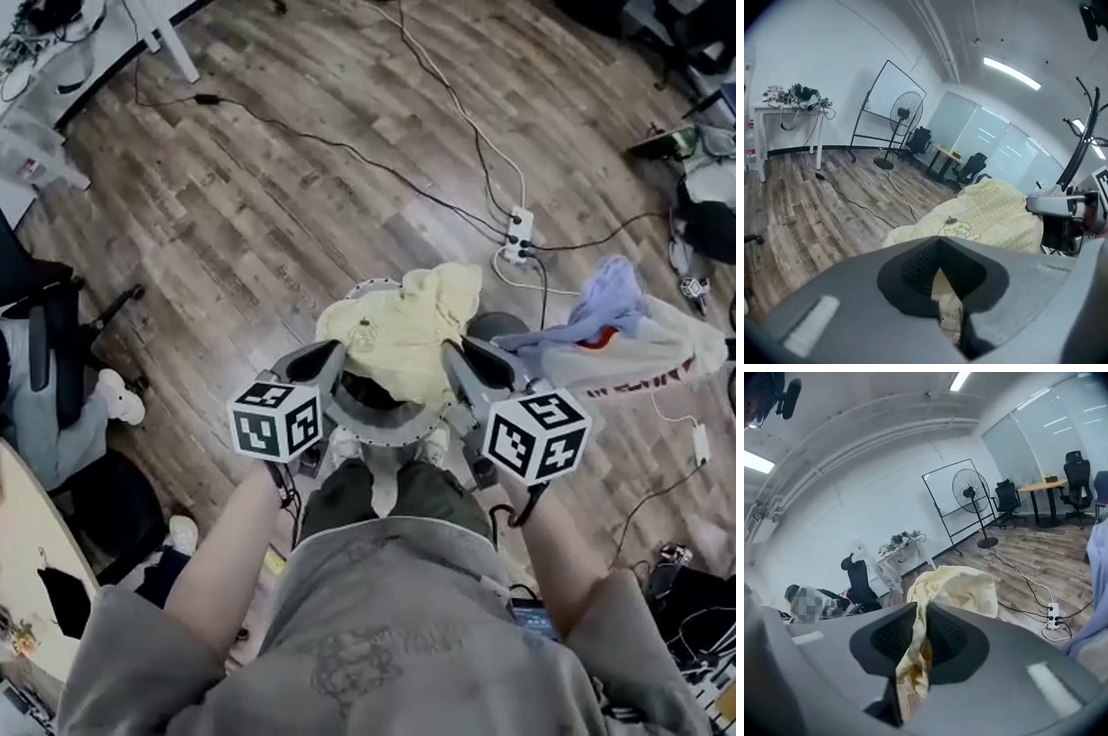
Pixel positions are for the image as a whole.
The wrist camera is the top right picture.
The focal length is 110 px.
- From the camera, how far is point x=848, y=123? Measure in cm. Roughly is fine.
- 156cm
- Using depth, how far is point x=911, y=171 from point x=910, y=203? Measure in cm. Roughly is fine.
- 109cm
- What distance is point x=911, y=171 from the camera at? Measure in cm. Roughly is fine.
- 242cm
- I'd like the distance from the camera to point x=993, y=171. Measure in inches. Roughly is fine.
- 101in
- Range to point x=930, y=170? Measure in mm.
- 3109mm
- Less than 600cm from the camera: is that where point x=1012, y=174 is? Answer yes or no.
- yes
